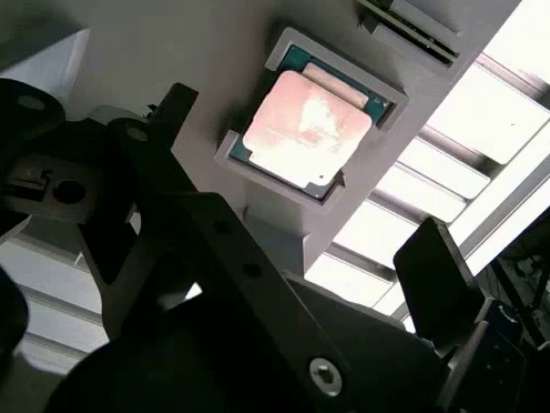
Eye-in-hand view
Of point 246,118 and point 385,270, nearest the camera position is point 246,118.
The camera sees point 273,118 at a depth of 18cm.
Between point 389,309 and point 466,63, the more distant from the lens is point 389,309.
The distance from the camera to point 33,295 is 27cm.
The camera sees point 298,33 at a depth of 16cm.
